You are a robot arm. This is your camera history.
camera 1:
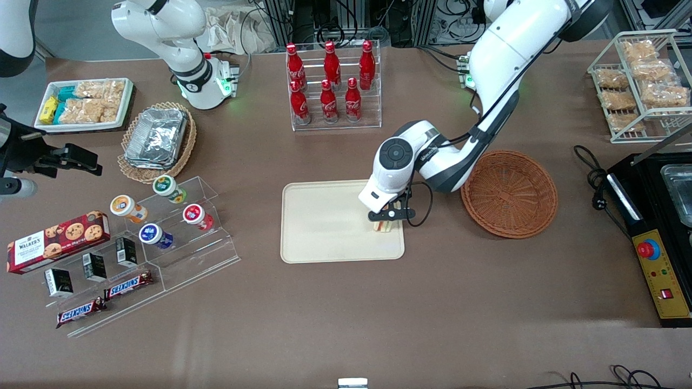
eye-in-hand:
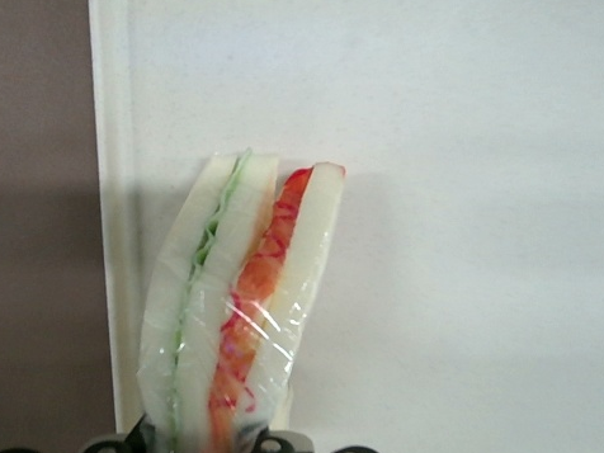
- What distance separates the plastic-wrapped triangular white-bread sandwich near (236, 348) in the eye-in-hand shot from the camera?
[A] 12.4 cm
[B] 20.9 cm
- A
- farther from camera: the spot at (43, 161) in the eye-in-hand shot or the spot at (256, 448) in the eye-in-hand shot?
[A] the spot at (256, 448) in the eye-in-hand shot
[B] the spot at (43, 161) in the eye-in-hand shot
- B
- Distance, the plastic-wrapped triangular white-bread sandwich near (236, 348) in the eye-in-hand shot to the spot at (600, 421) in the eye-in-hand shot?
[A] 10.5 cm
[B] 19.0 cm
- B
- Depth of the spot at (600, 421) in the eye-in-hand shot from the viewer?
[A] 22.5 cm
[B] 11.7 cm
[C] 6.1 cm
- A
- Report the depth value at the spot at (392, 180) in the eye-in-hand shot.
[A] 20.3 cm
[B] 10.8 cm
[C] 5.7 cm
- A
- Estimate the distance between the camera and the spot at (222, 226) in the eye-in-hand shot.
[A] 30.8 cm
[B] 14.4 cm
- B
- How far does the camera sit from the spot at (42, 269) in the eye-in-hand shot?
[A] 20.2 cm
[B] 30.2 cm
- A
